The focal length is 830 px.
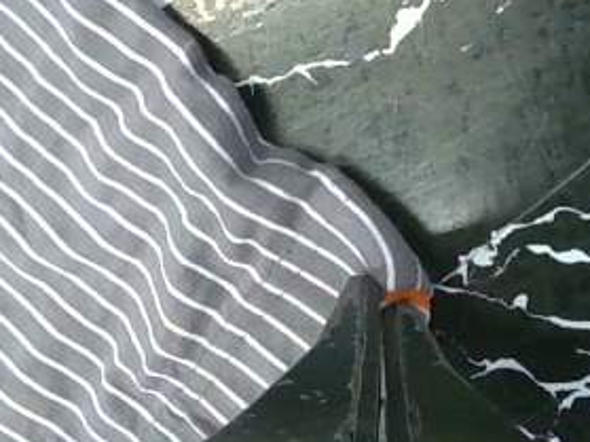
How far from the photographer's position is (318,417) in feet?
0.29

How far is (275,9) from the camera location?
15.5cm

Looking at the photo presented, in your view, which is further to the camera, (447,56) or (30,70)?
(30,70)

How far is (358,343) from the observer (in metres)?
0.12

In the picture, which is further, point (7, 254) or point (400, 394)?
point (7, 254)

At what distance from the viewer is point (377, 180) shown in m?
0.15

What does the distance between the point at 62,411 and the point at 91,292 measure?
0.088ft

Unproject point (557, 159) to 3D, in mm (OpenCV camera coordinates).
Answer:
(45, -11, 139)

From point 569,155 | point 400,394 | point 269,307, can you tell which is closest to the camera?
point 400,394

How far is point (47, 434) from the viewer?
0.18m

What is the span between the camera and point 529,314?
0.14 meters

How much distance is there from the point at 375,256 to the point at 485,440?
0.220ft

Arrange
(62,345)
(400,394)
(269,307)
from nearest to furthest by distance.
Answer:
(400,394)
(269,307)
(62,345)

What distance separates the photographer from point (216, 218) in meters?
0.16

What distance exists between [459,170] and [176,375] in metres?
0.07

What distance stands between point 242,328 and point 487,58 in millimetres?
68

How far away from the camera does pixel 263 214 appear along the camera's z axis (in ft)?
0.51

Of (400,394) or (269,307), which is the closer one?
(400,394)

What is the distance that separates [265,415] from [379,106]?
7.4 cm

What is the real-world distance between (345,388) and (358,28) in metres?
0.07

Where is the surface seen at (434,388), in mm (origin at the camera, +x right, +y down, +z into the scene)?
(17, 20, 97)

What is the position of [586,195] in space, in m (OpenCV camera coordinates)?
(0.050, -0.004, 0.137)

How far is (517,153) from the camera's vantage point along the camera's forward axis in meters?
0.14
